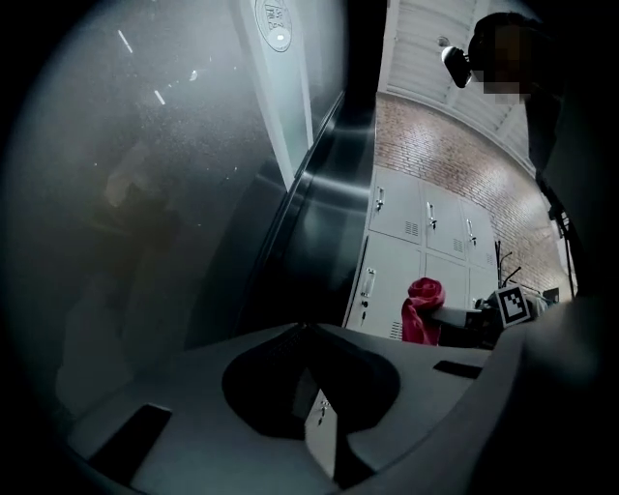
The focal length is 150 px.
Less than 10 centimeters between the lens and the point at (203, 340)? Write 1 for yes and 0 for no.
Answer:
0
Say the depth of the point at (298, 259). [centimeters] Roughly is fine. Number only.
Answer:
40
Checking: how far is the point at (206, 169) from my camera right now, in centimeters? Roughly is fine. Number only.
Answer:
14
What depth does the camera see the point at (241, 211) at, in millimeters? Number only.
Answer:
220
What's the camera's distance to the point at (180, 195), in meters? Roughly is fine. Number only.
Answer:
0.12
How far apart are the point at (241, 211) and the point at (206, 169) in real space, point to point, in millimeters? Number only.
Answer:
90
